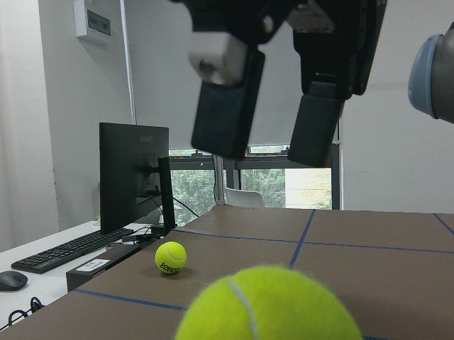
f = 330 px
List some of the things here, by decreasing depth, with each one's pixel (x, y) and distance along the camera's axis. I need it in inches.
black computer monitor: [135, 175]; 42.9 in
black keyboard: [47, 260]; 42.1 in
black computer mouse: [10, 280]; 35.5 in
black box: [80, 275]; 32.7 in
yellow tennis ball: [170, 258]; 27.8 in
yellow tennis ball: [267, 302]; 4.5 in

